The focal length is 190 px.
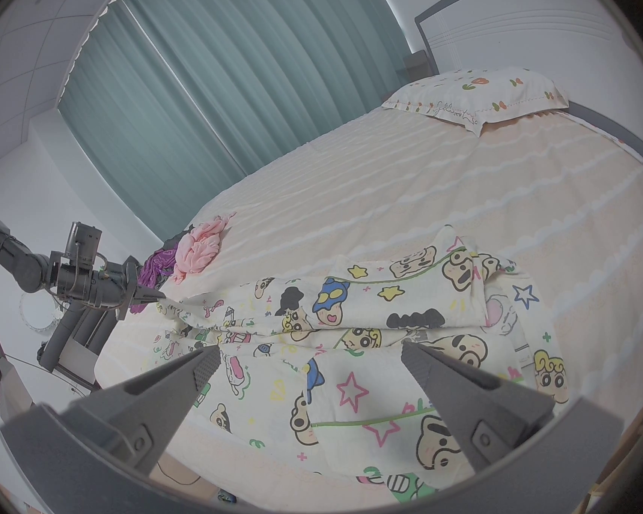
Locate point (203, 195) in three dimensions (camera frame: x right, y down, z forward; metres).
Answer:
(-1.225, -0.642, 1.748)

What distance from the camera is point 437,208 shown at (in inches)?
10.08

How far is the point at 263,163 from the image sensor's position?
1563mm

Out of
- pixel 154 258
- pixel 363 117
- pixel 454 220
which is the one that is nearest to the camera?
pixel 454 220

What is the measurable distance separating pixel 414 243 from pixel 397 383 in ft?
0.57

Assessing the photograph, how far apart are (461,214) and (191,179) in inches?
84.91

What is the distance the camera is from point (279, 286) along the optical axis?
27.0 cm

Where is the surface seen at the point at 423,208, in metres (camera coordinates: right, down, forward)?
(0.154, -0.071, 0.270)

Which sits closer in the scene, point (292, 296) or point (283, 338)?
point (283, 338)

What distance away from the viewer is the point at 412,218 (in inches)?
10.55

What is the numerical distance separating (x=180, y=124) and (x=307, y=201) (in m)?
1.75

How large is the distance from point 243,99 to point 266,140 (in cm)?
38.9

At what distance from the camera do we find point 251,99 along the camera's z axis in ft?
3.88

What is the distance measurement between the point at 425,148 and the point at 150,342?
0.85 m

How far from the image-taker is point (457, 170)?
0.29m

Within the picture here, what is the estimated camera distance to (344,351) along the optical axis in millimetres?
155

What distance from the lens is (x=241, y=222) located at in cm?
62.6

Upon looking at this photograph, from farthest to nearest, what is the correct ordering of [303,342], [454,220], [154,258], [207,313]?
[154,258]
[207,313]
[454,220]
[303,342]

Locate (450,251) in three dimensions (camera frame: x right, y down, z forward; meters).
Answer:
(0.115, -0.004, 0.157)

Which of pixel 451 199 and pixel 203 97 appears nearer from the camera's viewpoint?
pixel 451 199

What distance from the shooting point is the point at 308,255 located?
32.5cm

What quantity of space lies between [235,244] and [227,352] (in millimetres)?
354
